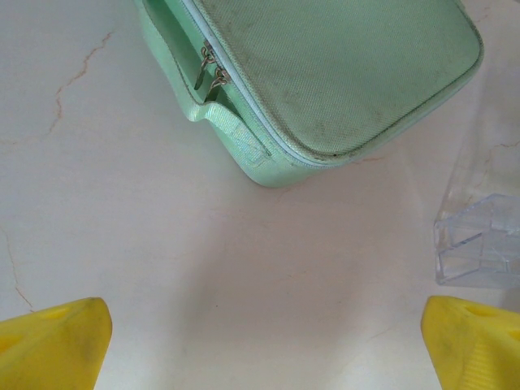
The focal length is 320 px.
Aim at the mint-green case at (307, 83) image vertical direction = Up.
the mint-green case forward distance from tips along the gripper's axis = 14.0 cm.
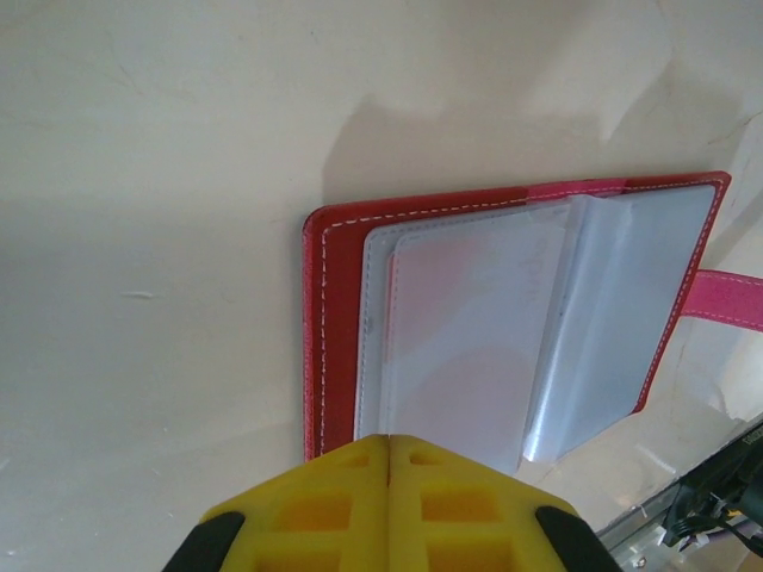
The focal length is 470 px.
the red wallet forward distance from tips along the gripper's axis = 9.9 cm.
